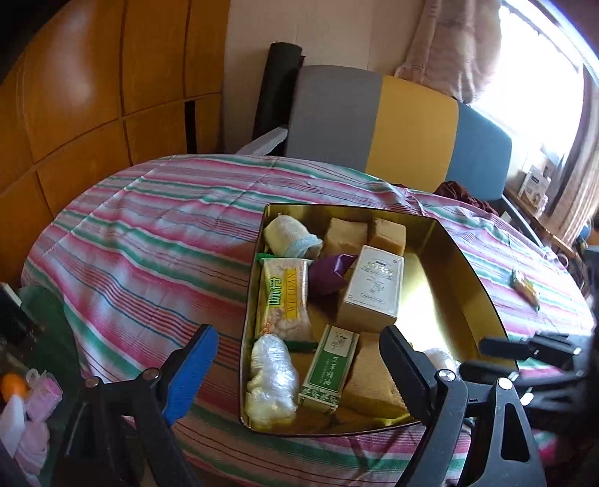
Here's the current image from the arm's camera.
[request] If you measured straight from the surface at (352, 154) to the surface at (130, 326) with a ruler, what would you get?
Options: 1.950 meters | 0.994 meters
[reply] 0.994 meters
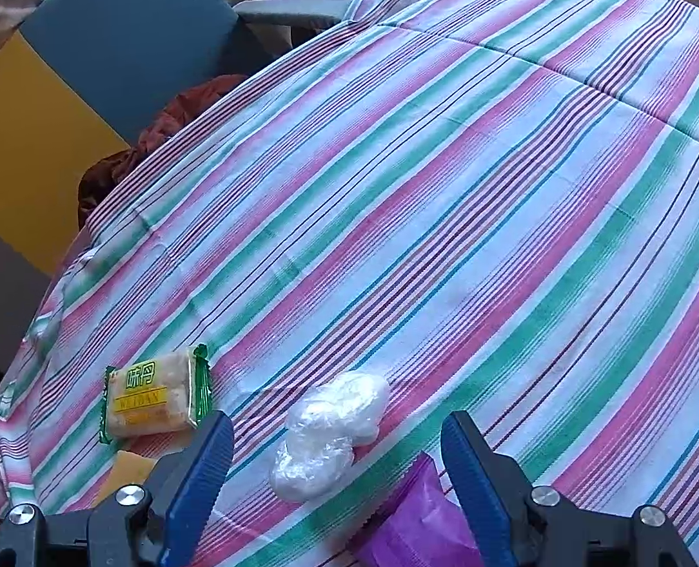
[request] If you measured straight from the surface at (296, 417) to the surface at (170, 129) with a ruler, what would you get?
Options: 0.245 meters | 0.482 meters
[reply] 0.482 meters
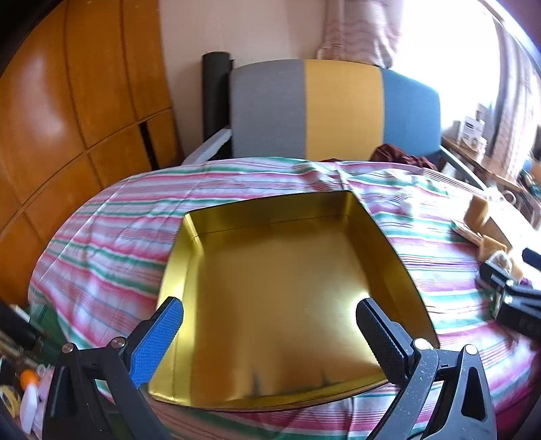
[request] If you measured straight from the surface at (288, 206) to the surface at (381, 140) with a ruler, what would you get?
Options: 1.427 meters | 4.320 meters | 2.483 meters | 0.820 meters
[reply] 0.820 meters
